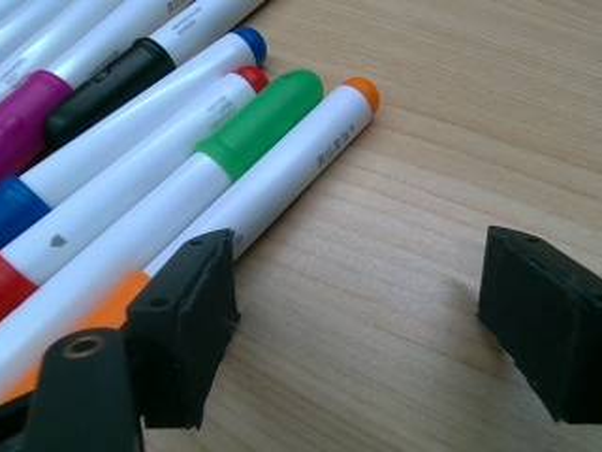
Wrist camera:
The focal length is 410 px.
Prompt: Tell me the distance from the camera to the point at [228, 377]. I need it in cm. No need to be exact.
Response: 10

Prompt: Any orange marker in view? Yes or no?
Response: yes

Prompt: distance from the point at [418, 319] to the point at [217, 174]? I need it in cm. No need to be exact.
Response: 7

